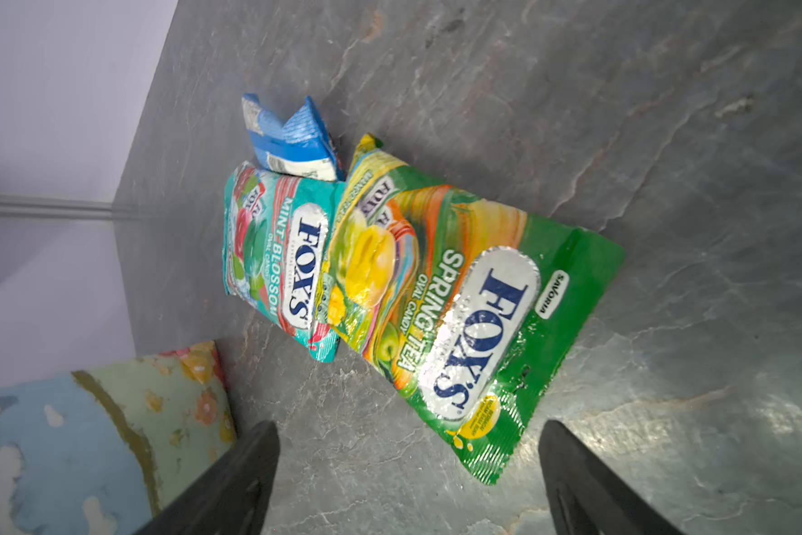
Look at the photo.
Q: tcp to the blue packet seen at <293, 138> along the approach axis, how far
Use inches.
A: 6.8 in
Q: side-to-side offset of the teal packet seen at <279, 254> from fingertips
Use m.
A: 0.106 m to the left
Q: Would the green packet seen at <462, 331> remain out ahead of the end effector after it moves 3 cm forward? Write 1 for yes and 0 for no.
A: 1
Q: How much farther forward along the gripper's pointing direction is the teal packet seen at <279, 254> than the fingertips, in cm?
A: 16.6 cm
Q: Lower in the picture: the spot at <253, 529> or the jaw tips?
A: The spot at <253, 529>
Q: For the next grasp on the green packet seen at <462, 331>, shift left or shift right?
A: Right
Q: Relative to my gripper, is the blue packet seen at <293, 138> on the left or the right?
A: Left
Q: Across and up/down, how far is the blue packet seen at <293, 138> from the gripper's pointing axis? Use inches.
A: 3.3 in to the left and 2.6 in up
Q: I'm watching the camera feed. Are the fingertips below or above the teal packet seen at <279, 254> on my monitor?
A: Below
